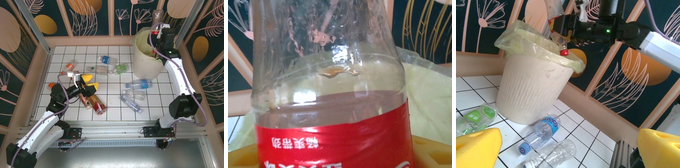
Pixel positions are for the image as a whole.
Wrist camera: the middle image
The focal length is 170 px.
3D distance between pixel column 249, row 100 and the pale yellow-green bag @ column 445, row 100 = 53.2 cm
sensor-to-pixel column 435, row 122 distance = 23.0 cm
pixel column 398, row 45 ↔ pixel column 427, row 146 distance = 35.8 cm
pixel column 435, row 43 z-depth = 39.2 cm
